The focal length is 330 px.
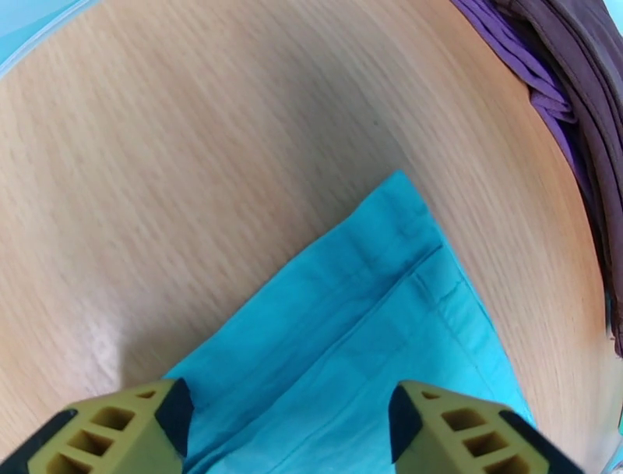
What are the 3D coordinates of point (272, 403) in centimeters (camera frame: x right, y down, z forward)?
(-0.6, 5.2, 9.5)

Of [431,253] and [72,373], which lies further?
[431,253]

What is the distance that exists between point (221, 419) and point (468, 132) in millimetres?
144

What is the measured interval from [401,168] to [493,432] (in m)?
0.09

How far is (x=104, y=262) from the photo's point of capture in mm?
88

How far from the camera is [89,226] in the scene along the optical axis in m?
0.09

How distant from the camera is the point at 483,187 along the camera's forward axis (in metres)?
0.12

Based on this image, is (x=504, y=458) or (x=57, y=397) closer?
(x=504, y=458)

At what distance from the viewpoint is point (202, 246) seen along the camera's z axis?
3.73 inches

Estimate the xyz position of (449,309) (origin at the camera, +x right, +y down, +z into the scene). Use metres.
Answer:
(0.060, 0.027, 0.112)

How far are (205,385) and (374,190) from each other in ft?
0.27

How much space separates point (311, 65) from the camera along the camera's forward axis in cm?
10.4

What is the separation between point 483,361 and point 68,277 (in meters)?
0.16

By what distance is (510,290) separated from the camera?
12.2cm

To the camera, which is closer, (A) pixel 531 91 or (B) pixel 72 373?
(B) pixel 72 373

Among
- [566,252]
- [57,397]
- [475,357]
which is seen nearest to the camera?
[57,397]

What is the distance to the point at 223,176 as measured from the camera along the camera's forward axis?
97 mm

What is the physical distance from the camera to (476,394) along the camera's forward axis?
11.5 cm

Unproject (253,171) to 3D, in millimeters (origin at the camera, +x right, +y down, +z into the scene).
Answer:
(-12, -20, 99)

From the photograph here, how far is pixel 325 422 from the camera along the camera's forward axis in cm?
9.8

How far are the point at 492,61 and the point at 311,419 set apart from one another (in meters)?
0.18

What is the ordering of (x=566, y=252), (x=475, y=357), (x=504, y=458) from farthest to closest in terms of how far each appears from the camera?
(x=566, y=252) → (x=475, y=357) → (x=504, y=458)
